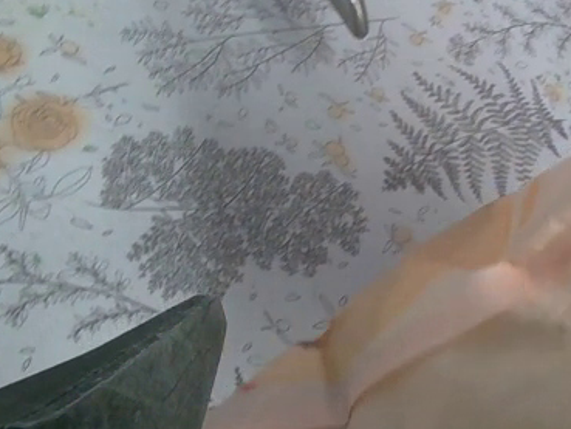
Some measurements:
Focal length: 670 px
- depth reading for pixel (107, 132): 335 millimetres
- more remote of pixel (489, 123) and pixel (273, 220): pixel (489, 123)
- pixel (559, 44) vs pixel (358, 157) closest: pixel (358, 157)
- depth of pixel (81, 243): 311 millimetres
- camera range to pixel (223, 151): 349 millimetres
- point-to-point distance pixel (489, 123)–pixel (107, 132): 228 millimetres
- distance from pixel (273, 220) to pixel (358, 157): 66 millimetres
